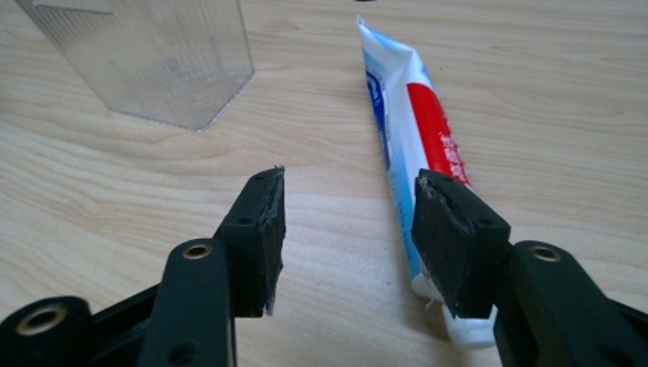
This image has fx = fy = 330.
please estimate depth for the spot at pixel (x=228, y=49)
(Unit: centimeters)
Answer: Approximately 23.7 cm.
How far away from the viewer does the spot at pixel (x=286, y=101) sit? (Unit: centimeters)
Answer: I'd say 25.0 cm.
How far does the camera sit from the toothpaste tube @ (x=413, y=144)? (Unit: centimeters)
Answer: Somewhere near 16.3 cm.
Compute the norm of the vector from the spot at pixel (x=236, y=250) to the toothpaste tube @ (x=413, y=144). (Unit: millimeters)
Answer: It comes to 115 mm.
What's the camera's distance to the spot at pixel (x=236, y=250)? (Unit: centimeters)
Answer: About 7.4 cm from the camera.
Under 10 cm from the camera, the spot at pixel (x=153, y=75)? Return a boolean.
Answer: False
